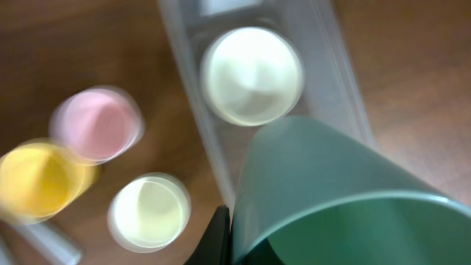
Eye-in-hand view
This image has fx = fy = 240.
> Do you know how wide the pink cup @ (98, 124) is? Use mm.
78
> Straight-line distance, the pink cup @ (98, 124) to the yellow cup @ (33, 180)? Use mm.
91
> What depth would a depth sensor at the camera report for the yellow cup @ (33, 180)? Use mm.
258
> Need depth of the pink cup @ (98, 124) from the camera. Use mm.
267
